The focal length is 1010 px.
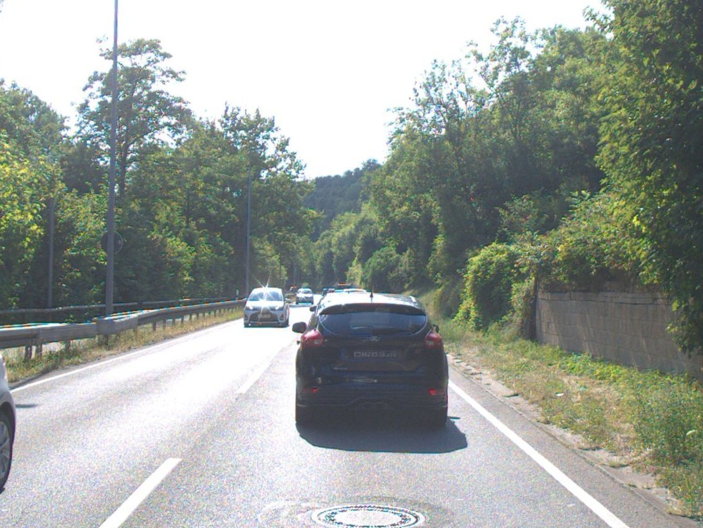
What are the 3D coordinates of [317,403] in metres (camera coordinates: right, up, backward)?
(-0.37, -1.44, -11.00)

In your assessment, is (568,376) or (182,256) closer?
(568,376)

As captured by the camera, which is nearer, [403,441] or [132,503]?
[132,503]

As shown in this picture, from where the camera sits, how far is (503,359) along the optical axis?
21927 millimetres

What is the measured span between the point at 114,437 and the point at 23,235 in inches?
723

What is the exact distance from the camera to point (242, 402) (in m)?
13.9

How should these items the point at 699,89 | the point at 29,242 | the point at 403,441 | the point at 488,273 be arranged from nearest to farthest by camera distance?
1. the point at 403,441
2. the point at 699,89
3. the point at 29,242
4. the point at 488,273

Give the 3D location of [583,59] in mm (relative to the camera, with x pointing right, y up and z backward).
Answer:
(3303, 2768, -14340)

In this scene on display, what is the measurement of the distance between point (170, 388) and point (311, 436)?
5508mm

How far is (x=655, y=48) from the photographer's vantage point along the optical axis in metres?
12.4

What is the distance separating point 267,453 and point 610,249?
9.46m

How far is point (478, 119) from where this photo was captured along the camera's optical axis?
50689 mm

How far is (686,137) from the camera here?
12.0 metres

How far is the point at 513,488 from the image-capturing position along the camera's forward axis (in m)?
7.90

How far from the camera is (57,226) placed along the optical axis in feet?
101

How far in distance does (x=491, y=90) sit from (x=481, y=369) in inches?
1286

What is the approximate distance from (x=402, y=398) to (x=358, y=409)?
23.8 inches

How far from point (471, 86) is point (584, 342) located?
31099mm

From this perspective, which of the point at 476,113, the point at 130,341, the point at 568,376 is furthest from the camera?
the point at 476,113

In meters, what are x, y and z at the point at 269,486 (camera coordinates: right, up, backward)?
(-0.65, -1.68, -7.96)

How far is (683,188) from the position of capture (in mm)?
12331

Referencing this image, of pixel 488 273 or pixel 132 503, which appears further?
pixel 488 273

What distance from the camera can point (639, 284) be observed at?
15937 mm
